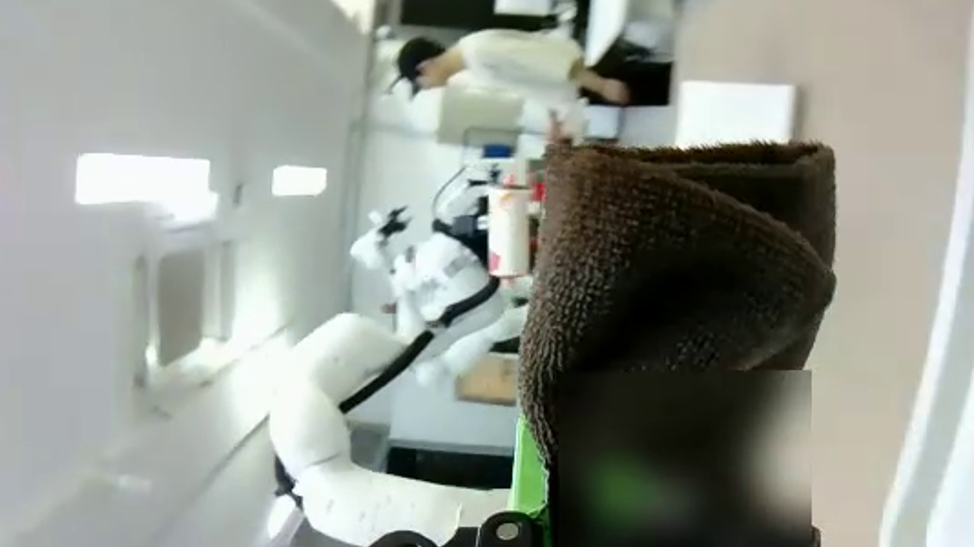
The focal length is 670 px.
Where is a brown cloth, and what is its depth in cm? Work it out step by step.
Pixel: (686, 259)
Opposite edges: (531, 305), (829, 301)
Size in pixels = sqrt((829 - 531)^2 + (305 - 301)^2) = 298 px
Actual size ≈ 6.2 cm
Depth = focal length * actual size / size in pixels = 670 * 6.2 / 298 = 13.9 cm
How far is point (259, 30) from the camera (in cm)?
327.0
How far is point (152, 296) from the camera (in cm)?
241.3
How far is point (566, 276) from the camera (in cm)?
13.3
